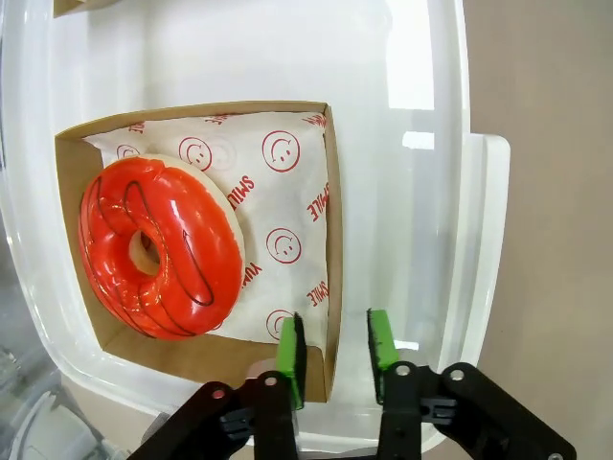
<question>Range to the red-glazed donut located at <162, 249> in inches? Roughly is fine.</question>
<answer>5 inches from the camera.</answer>
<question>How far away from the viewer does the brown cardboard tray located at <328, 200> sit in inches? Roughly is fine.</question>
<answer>6 inches, roughly.</answer>
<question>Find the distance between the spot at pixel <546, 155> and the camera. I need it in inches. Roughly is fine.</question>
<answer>Around 5 inches.</answer>
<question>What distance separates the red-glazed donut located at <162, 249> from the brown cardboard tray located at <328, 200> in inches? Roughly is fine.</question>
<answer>I'd say 3 inches.</answer>
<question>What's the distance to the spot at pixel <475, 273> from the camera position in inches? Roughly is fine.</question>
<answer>Approximately 5 inches.</answer>
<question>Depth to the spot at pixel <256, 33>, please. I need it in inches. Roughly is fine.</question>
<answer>Roughly 5 inches from the viewpoint.</answer>
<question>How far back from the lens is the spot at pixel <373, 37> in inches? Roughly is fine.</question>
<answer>The spot at pixel <373, 37> sits about 5 inches away.</answer>
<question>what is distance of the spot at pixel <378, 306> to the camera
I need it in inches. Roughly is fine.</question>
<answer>Approximately 6 inches.</answer>
